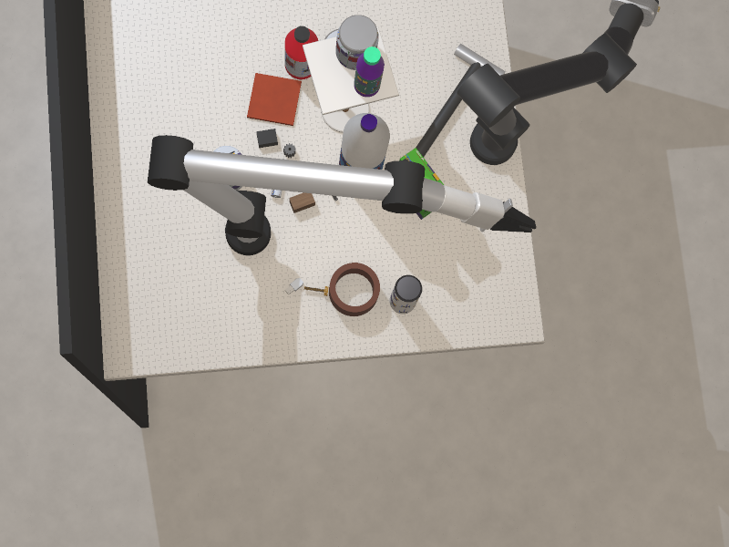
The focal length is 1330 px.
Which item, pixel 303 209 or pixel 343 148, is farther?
pixel 303 209

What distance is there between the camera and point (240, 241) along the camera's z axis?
8.615 ft

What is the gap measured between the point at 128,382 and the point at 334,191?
100.8 centimetres

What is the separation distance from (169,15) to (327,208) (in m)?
0.53

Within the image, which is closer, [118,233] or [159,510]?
[118,233]

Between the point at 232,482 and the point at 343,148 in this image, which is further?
the point at 232,482

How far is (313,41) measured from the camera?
2.62 metres

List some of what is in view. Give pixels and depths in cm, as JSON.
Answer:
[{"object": "bottle", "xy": [369, 72], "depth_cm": 238.3}]

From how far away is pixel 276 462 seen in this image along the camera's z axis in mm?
3439

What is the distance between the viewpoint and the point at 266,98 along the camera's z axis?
2719 millimetres

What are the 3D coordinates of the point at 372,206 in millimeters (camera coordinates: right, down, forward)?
(16, -136, 2693)

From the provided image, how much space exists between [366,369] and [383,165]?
998 millimetres

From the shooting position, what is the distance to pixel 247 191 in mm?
2489

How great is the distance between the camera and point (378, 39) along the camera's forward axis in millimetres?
2442

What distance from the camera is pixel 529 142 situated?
366.3 cm

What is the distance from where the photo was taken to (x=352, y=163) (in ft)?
8.30

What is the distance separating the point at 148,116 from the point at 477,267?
73.6 centimetres

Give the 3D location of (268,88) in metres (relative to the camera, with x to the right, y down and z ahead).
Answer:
(-0.197, -0.379, 2.724)
